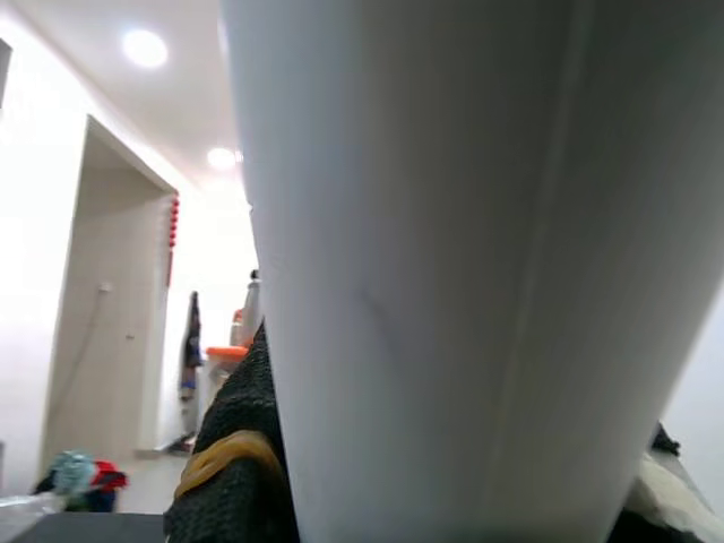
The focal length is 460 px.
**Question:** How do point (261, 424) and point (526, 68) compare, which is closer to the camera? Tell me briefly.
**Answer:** Point (526, 68) is in front.

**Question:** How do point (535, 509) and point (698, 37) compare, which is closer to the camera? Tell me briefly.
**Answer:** Point (698, 37) is in front.

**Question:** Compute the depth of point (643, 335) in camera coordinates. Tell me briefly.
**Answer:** 0.052m or so.

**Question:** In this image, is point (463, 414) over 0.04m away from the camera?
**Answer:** yep

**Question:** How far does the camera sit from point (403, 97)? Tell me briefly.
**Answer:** I'd say 0.043m.

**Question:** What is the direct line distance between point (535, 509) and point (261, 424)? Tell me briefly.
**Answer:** Looks like 0.040m.

